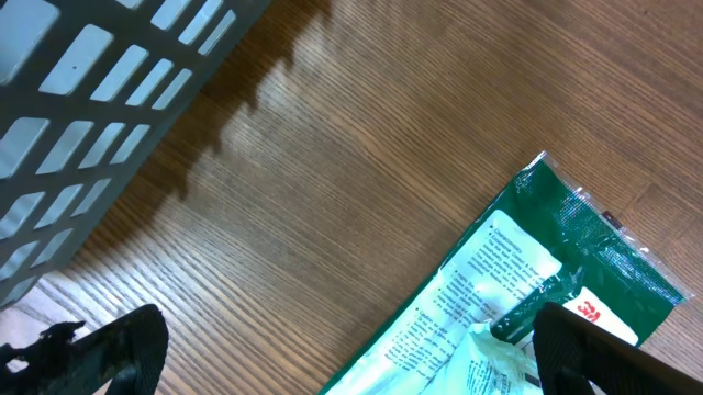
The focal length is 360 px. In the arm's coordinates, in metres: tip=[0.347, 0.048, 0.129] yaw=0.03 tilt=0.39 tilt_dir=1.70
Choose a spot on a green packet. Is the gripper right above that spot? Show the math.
Green packet: at (545, 250)
Spot straight below the gripper: (360, 235)
Error right in the picture ~ 0.115 m
Error up in the picture ~ -0.005 m
Picture right, in the arm's axes = (cos(yaw), sin(yaw)) = (cos(0.03), sin(0.03)) = (1.000, 0.030)
Picture up, in the arm's axes = (-sin(yaw), cos(yaw)) = (-0.030, 1.000)
Move = error right * picture right + error up * picture up = 0.115 * (1.000, 0.030) + (-0.005) * (-0.030, 1.000) = (0.115, -0.002) m
New position = tip + move = (0.347, 0.048) + (0.115, -0.002) = (0.462, 0.046) m
Length of the move = sqrt(0.115**2 + (-0.002)**2) = 0.115 m
Lined up (within 0.02 m)? 0.115 >= 0.02, so no
